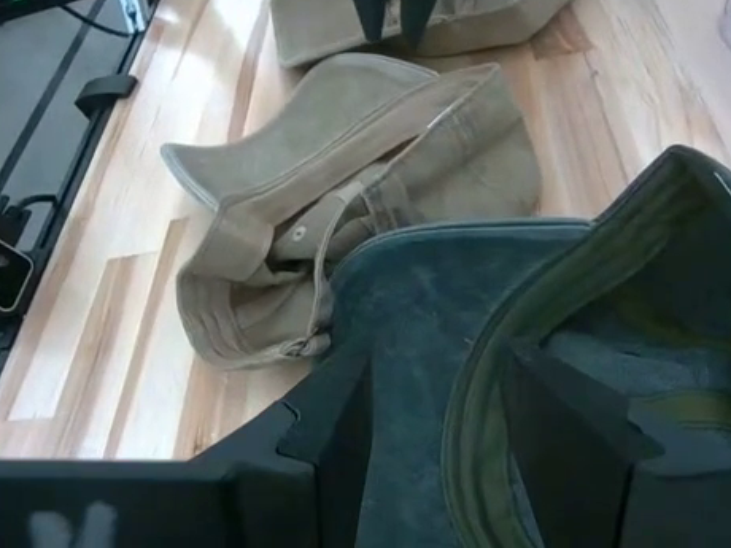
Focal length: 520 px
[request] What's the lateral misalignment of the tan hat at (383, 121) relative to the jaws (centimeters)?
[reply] Left: 1.4cm
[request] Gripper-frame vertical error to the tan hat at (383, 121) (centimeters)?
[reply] Up: 2.6cm
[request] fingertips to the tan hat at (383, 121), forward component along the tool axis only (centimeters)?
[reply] 24.8cm
